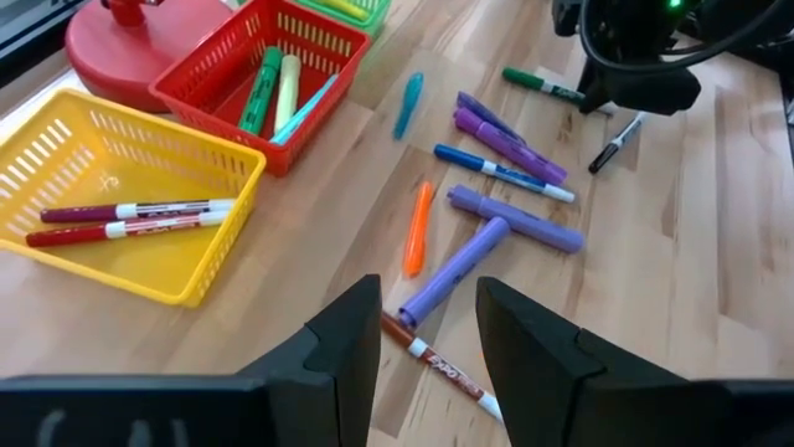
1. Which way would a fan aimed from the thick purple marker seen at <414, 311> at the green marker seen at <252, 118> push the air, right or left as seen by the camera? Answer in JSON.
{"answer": "left"}
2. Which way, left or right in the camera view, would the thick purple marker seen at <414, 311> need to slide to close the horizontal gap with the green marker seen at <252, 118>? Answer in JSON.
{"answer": "left"}
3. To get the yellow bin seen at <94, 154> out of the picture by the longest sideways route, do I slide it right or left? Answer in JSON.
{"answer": "right"}
